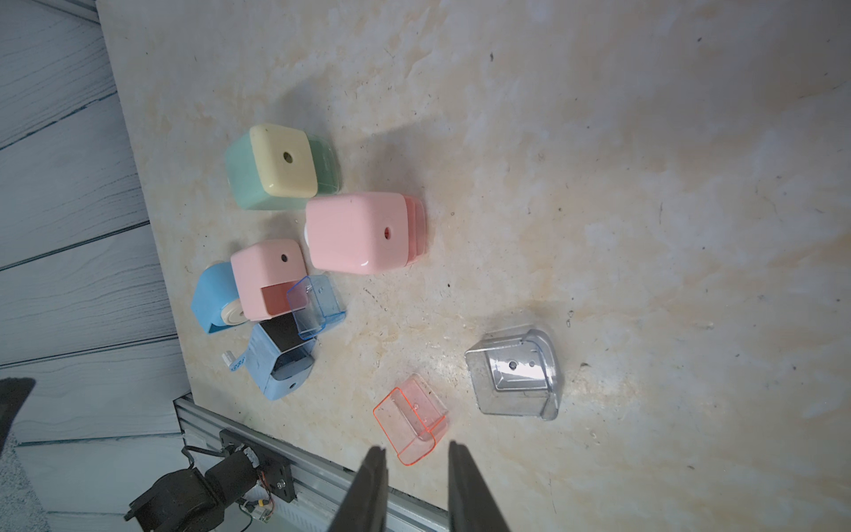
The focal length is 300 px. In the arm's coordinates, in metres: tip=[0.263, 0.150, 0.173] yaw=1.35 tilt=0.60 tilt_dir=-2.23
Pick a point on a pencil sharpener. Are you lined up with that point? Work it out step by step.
Pencil sharpener: pixel (282, 167)
Where the gripper would land if lowered straight down: (532, 313)
Offset right in the picture ≈ -0.190 m
Offset up in the picture ≈ 0.101 m
Picture right, in the arm's axes = (cos(yaw), sin(yaw)) = (cos(1.35), sin(1.35)) = (0.219, 0.976)
Picture up, in the arm's axes = (-sin(yaw), cos(yaw)) = (-0.976, 0.219)
Move = offset right × picture right + offset up × picture up = -0.190 × (0.219, 0.976) + 0.101 × (-0.976, 0.219) = (-0.140, -0.163) m
New position = tip + move = (0.263, 0.150) + (-0.140, -0.163) = (0.123, -0.013) m
Length of the move = √((-0.140)² + (-0.163)²) = 0.215 m
Lined up (within 0.02 m)? 0.215 ≥ 0.02, so no
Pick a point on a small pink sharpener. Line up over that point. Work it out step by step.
Small pink sharpener: pixel (364, 229)
Where the gripper would land if lowered straight down: (532, 313)
Offset right in the picture ≈ -0.096 m
Offset up in the picture ≈ 0.058 m
Picture right, in the arm's axes = (cos(yaw), sin(yaw)) = (cos(1.35), sin(1.35)) = (0.219, 0.976)
Picture up, in the arm's axes = (-sin(yaw), cos(yaw)) = (-0.976, 0.219)
Move = offset right × picture right + offset up × picture up = -0.096 × (0.219, 0.976) + 0.058 × (-0.976, 0.219) = (-0.078, -0.081) m
New position = tip + move = (0.263, 0.150) + (-0.078, -0.081) = (0.185, 0.069) m
Length of the move = √((-0.078)² + (-0.081)²) = 0.112 m
Lined up already (within 0.02 m)? 0.112 ≥ 0.02, so no
